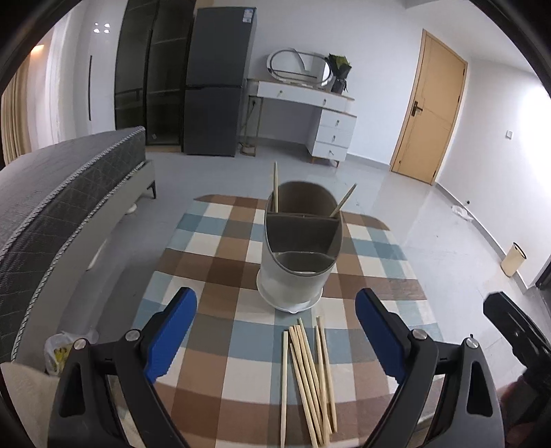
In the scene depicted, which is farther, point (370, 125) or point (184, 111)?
point (370, 125)

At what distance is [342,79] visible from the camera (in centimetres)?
163.1

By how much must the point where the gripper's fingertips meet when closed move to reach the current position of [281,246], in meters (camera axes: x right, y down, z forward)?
(0.010, -0.017, 0.187)

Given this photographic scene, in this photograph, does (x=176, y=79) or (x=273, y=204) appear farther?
(x=176, y=79)

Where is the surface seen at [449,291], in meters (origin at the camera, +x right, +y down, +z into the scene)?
(1.023, 0.332, 0.897)

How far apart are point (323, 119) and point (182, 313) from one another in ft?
6.32

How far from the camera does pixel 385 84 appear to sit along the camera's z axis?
171.5cm

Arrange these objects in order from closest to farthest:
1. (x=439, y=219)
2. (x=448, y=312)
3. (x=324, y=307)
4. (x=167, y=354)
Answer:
(x=167, y=354) < (x=324, y=307) < (x=448, y=312) < (x=439, y=219)

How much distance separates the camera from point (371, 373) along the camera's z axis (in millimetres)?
258

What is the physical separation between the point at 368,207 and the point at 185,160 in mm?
1543

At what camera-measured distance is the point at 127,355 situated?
2.14 inches

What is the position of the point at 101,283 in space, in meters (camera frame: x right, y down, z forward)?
(-0.705, 0.196, 0.634)

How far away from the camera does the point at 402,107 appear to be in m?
1.88

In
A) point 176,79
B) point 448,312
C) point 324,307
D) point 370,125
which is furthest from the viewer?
point 370,125

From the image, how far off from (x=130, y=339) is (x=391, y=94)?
2.79 m

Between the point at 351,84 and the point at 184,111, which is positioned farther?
the point at 351,84

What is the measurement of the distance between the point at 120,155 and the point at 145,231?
395 mm

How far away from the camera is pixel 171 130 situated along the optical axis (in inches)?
64.86

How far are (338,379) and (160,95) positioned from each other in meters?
2.18

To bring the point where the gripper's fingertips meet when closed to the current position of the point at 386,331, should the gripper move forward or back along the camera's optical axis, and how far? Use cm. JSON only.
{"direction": "back", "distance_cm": 5.6}

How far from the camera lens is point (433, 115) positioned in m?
1.87

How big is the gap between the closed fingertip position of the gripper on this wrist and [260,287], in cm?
22.0

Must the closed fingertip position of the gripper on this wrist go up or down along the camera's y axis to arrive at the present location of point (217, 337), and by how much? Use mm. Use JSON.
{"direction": "down", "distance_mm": 119}

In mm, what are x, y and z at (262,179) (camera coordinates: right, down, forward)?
(-89, -408, 1524)

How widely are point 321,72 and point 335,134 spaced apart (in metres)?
0.74

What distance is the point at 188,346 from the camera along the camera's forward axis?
0.26 meters

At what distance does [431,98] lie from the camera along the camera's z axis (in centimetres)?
172.3
